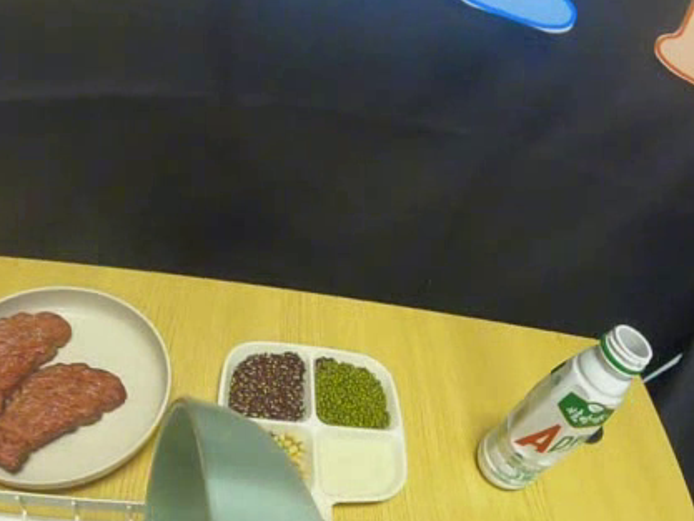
Pixel 476,217 or the small bottle @ 561,408, farther from camera?
Pixel 476,217
For this image, determine the depth of pixel 24,383. Report lengths in inches.
About 14.1 inches
Estimate the real-world distance between pixel 451,353 and the small bottle @ 561,408. Report lengths in inches.
About 7.8 inches
dist pixel 691,433 to pixel 476,217 (inches)?
About 23.1 inches
does pixel 634,387 exceed 39 inches in distance from the camera
No
If I'm looking through this camera, how far away is pixel 466,7 (inches)?
About 19.1 inches
Would you say pixel 451,353 lies more than 39 inches from where the camera is?
No
dist pixel 24,383 to pixel 466,7 (inches)?
About 21.8 inches
